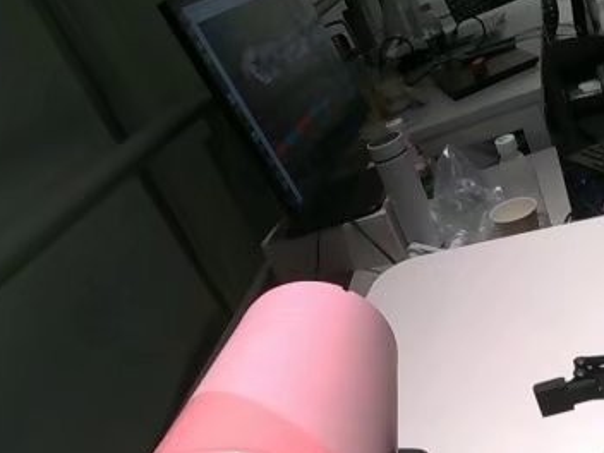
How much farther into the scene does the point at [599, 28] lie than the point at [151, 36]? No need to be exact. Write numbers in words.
One hundred sixty-six centimetres
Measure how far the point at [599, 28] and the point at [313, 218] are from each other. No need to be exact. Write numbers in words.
Two hundred sixty-three centimetres
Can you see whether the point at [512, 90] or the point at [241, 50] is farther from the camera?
The point at [512, 90]
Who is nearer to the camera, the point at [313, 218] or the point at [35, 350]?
The point at [35, 350]
